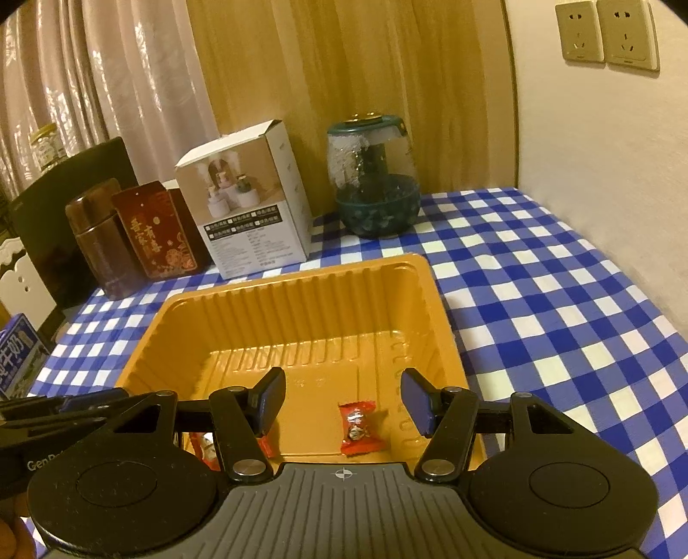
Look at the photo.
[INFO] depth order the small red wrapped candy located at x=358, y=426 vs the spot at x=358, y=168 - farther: The spot at x=358, y=168.
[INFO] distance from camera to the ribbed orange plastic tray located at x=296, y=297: 295 millimeters.
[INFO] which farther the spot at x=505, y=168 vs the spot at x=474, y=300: The spot at x=505, y=168.
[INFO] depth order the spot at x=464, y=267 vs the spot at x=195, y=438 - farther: The spot at x=464, y=267.
